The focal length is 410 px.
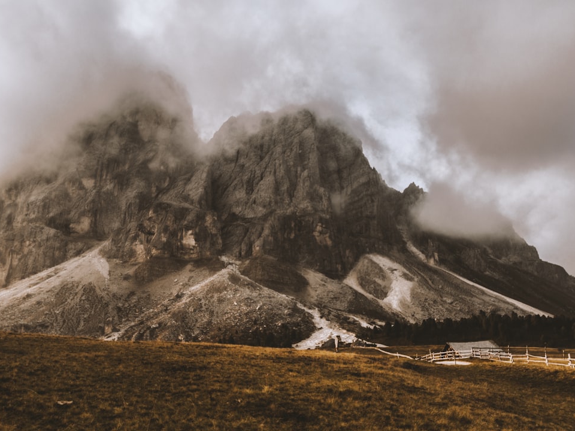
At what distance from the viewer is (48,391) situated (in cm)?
2368

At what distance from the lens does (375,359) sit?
1842 inches

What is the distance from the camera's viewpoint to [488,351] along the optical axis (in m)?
68.4

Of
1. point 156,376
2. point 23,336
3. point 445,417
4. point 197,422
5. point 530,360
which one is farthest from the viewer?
point 530,360

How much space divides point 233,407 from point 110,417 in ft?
20.9

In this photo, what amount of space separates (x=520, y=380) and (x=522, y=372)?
2.28 m

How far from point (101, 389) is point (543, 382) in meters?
37.4

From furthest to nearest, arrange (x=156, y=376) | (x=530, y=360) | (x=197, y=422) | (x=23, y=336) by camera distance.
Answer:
(x=530, y=360)
(x=23, y=336)
(x=156, y=376)
(x=197, y=422)

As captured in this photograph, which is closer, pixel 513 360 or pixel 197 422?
pixel 197 422

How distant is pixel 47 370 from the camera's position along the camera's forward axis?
2768 centimetres

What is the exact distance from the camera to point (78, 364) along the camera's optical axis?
2979 centimetres

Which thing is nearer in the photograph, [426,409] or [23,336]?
[426,409]

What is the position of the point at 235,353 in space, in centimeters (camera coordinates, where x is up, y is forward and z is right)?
(-1356, 4053, -514)

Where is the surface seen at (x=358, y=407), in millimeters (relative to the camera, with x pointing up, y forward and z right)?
(-11341, 24308, 4179)

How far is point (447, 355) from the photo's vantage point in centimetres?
6436

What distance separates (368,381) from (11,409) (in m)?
23.0

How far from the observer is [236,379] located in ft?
94.8

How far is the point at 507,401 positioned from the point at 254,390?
18711 millimetres

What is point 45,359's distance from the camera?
3076 centimetres

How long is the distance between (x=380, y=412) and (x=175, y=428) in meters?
11.6

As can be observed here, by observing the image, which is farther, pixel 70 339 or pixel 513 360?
pixel 513 360

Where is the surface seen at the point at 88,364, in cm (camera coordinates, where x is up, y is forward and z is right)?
(-1087, 3001, -1447)

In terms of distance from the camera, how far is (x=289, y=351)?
4956cm
